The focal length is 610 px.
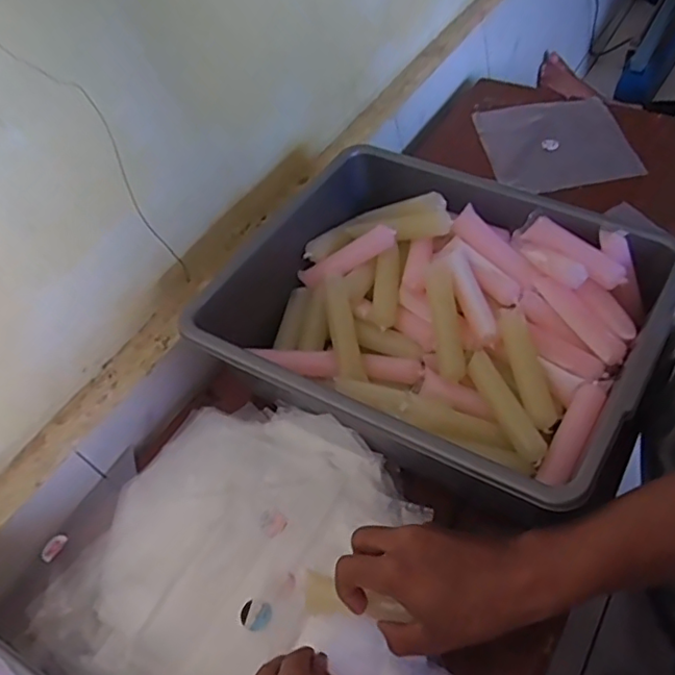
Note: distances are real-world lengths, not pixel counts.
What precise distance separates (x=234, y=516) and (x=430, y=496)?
0.175 metres

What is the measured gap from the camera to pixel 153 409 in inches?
25.93

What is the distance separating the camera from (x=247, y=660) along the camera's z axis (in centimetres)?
47.9

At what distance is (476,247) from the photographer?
620mm

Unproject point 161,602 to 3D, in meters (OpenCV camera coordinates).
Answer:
(-0.140, 0.218, 0.513)

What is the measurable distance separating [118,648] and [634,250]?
1.849ft

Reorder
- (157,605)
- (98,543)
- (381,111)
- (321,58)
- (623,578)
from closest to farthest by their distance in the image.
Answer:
1. (623,578)
2. (157,605)
3. (98,543)
4. (321,58)
5. (381,111)

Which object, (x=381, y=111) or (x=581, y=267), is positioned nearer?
(x=581, y=267)

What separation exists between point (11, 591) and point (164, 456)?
0.161 metres

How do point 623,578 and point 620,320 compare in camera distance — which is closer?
point 623,578

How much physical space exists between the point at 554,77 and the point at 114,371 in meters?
1.038

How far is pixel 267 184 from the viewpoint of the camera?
2.540 feet

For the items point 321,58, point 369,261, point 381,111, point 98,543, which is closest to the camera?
point 98,543

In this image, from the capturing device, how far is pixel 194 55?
0.684 metres

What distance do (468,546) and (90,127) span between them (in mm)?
470

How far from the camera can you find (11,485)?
58.5 centimetres

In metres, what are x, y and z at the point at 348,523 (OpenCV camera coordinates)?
(0.012, 0.165, 0.536)

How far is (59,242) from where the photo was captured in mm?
580

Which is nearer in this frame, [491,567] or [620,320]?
[491,567]

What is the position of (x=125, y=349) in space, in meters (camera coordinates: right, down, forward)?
(-0.214, 0.015, 0.669)

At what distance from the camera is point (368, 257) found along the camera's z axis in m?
0.640

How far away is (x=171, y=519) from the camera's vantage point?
55.8cm

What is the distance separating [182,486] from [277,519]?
9.7cm
